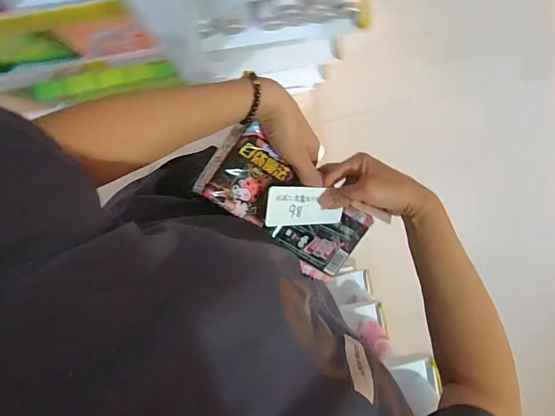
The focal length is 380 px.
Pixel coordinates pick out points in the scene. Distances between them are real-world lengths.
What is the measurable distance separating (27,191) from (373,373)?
0.822 feet

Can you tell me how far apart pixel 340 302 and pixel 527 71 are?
147.8 centimetres

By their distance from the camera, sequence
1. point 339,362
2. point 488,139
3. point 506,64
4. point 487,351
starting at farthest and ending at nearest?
point 488,139, point 506,64, point 487,351, point 339,362

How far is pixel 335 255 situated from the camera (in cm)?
49.0

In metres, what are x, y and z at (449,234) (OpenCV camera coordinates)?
(0.184, 0.028, 0.412)

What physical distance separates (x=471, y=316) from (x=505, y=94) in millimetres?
1998

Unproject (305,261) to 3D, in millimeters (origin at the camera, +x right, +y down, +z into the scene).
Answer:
(34, 65, 471)

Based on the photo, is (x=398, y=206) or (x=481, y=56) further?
(x=481, y=56)

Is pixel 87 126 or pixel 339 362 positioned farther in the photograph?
pixel 87 126

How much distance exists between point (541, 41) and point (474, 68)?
0.34m

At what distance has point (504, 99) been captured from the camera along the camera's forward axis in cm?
200.4

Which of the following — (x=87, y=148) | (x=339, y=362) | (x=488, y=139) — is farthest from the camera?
(x=488, y=139)

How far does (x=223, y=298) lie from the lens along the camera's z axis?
0.23 metres

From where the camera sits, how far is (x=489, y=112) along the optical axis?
2.09 meters

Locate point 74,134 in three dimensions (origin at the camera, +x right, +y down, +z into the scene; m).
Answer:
(-0.160, -0.058, 0.301)

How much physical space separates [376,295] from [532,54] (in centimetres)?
137.2

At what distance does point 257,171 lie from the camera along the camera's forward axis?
0.41 meters

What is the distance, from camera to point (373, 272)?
1367 mm

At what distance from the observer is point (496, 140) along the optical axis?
2189 mm

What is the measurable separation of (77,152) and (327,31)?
39.18 inches

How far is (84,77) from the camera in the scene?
0.94m

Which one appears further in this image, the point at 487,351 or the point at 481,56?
the point at 481,56

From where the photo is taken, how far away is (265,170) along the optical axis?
41.1 cm
